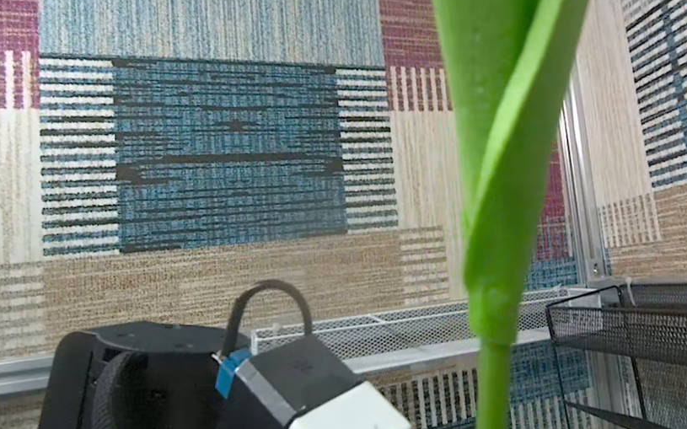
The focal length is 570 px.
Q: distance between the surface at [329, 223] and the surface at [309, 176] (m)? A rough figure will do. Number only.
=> 0.06
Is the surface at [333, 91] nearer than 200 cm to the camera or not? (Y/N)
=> Y
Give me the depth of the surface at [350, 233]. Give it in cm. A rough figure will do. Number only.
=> 78
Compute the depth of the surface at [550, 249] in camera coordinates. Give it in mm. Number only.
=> 827
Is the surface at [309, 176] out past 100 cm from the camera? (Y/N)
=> N
